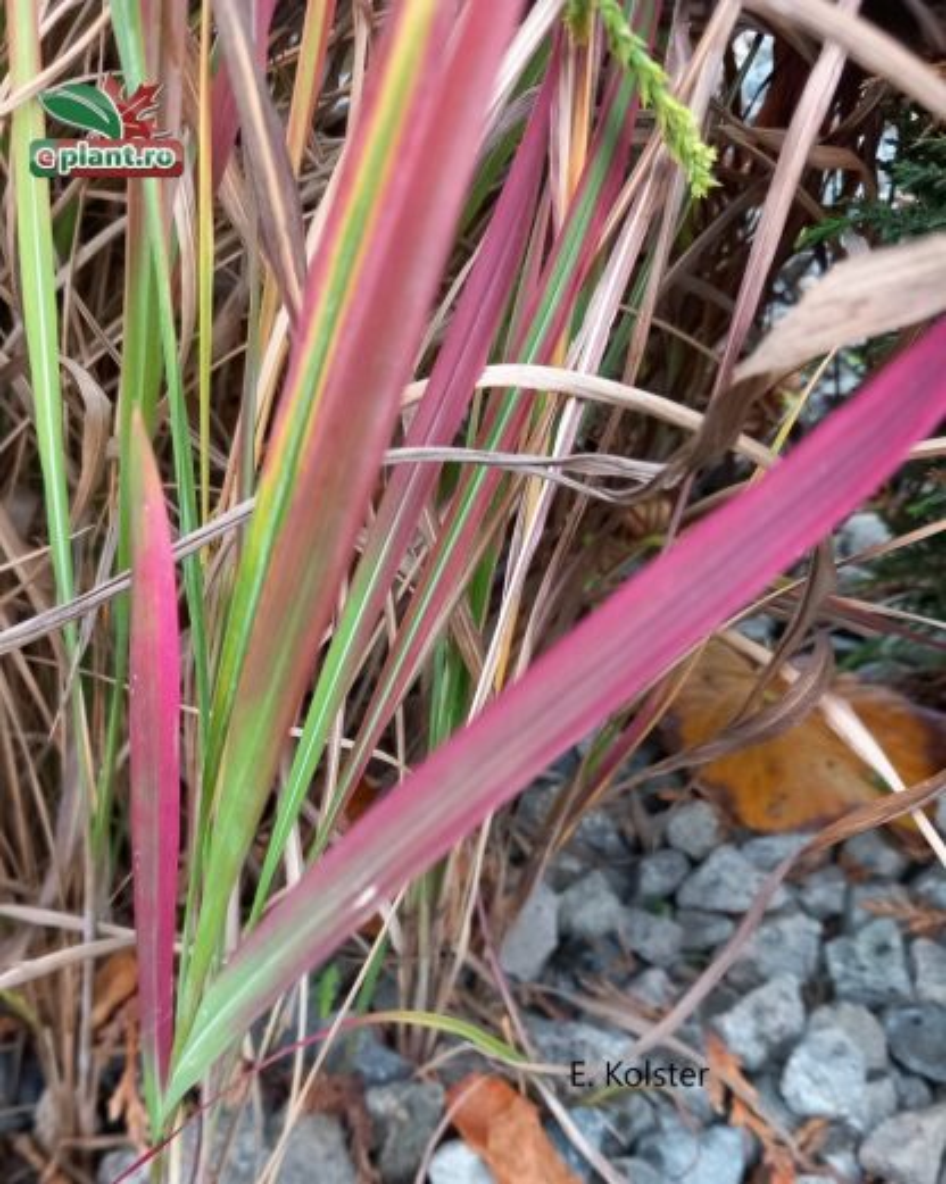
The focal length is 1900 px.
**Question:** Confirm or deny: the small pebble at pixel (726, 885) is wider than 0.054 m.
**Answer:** No.

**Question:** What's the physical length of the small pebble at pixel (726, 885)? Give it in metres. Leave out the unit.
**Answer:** 0.035

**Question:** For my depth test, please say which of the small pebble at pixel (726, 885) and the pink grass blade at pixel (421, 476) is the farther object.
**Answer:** small pebble

